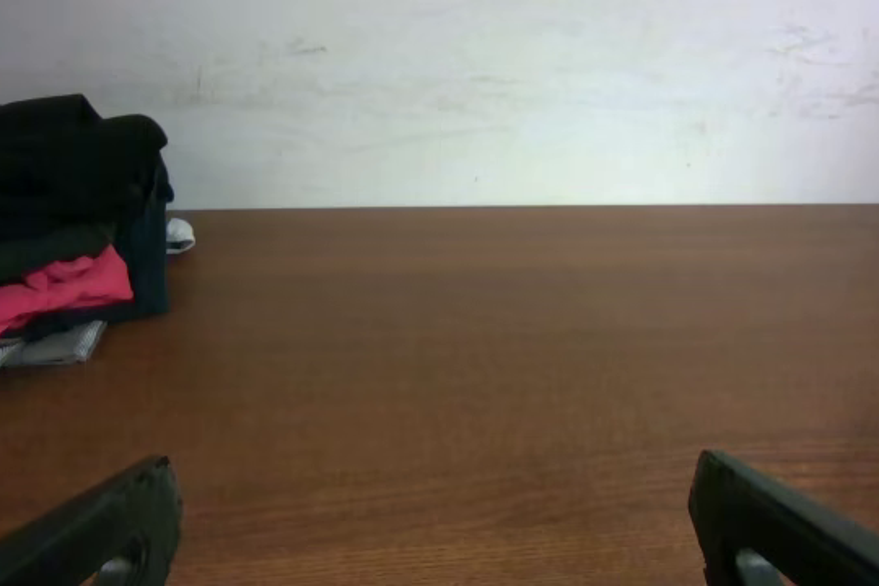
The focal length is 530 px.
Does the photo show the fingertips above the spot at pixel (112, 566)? Yes.
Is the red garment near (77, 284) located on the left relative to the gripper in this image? Yes.
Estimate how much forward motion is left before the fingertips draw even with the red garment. 10.4 in.
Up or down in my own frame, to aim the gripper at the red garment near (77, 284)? Down.
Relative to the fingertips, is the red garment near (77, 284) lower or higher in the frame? Higher.
